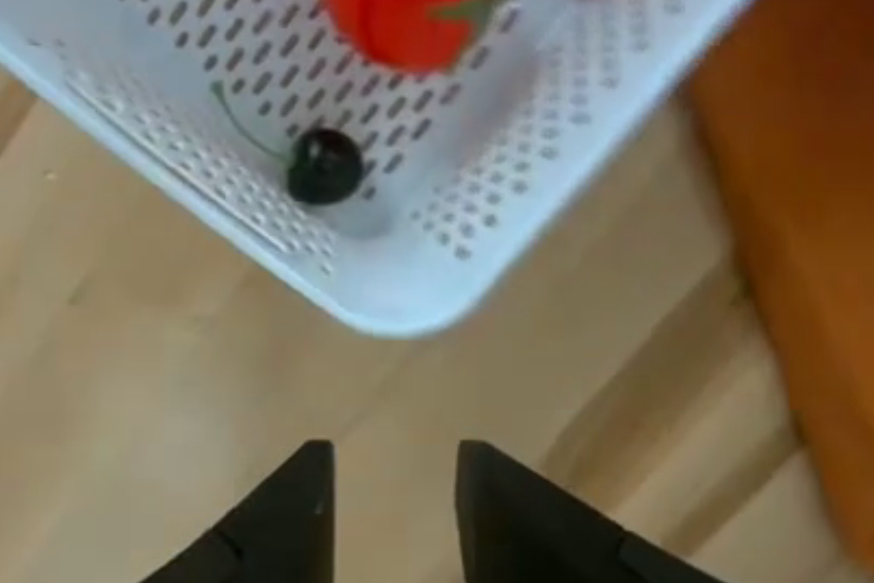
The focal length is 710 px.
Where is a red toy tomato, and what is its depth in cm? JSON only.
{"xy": [413, 5], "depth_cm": 18.0}
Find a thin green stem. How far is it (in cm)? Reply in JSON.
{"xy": [220, 96], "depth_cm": 22.3}
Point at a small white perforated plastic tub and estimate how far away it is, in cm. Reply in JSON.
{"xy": [118, 33], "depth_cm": 21.6}
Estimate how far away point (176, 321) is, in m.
0.254
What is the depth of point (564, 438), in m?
0.276
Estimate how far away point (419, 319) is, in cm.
17.8
